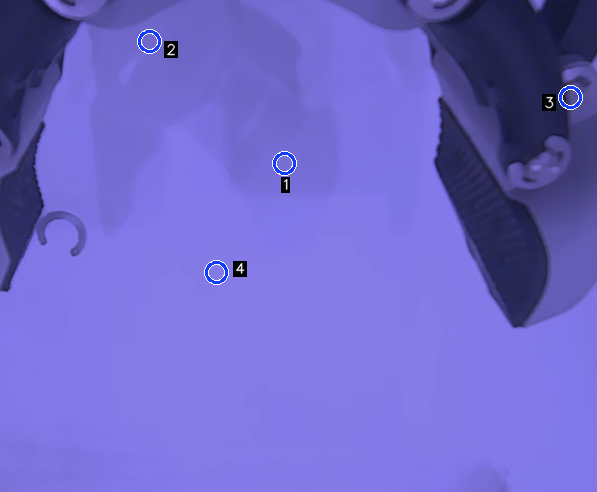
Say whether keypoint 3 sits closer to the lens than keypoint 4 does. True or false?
true
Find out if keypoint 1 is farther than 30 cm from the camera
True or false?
false
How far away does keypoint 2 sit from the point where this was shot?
17.6 cm
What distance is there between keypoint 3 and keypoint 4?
14.7 cm
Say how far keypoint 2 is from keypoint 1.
6.4 cm
